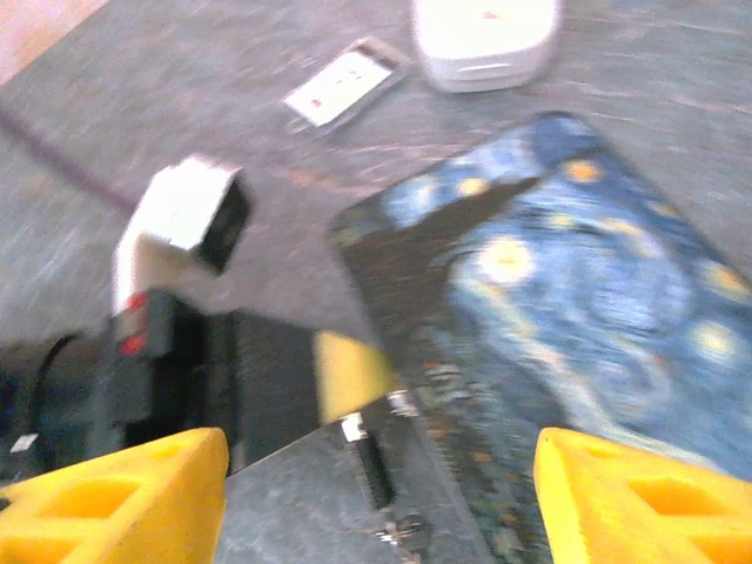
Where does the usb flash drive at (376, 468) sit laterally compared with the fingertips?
left 0.002m
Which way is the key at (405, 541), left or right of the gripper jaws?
right
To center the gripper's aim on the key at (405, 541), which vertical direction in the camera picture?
down
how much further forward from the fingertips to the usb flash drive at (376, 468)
about 0.065m
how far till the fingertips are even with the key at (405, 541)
about 0.069m
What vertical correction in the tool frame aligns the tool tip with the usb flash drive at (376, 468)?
down 0.079m
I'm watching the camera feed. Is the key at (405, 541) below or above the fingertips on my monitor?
below
